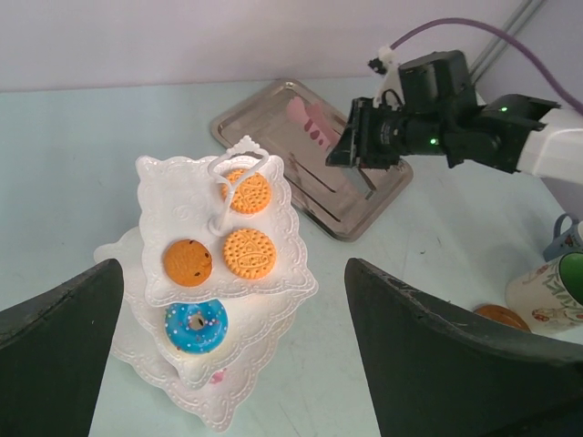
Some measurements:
Find the depth of the white three-tier stand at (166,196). Measure in m. 0.369 m
In the direction the fingers point, how far is the blue doughnut ahead of the jaws? Measure in m. 0.104 m
how much do we shift the wrist sideways to center the fingers on the blue doughnut
Measure in m. left by 0.043 m
Does the white three-tier stand appear on the right-hand side relative to the gripper? nope
